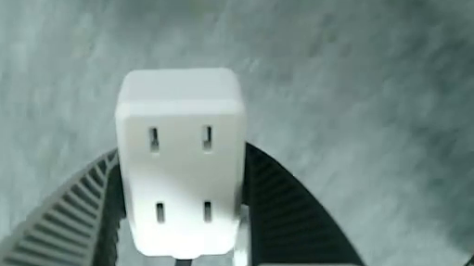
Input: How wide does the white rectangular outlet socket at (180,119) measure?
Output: 30 millimetres
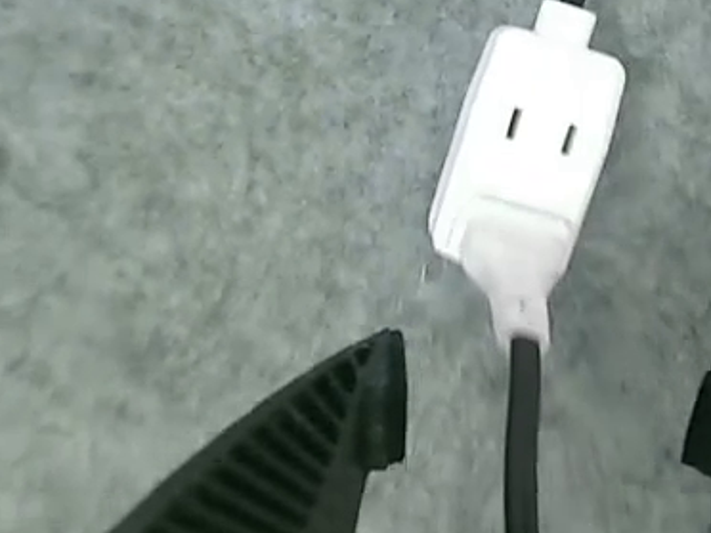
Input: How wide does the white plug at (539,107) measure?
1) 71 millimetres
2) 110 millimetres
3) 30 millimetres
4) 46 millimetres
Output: 3) 30 millimetres
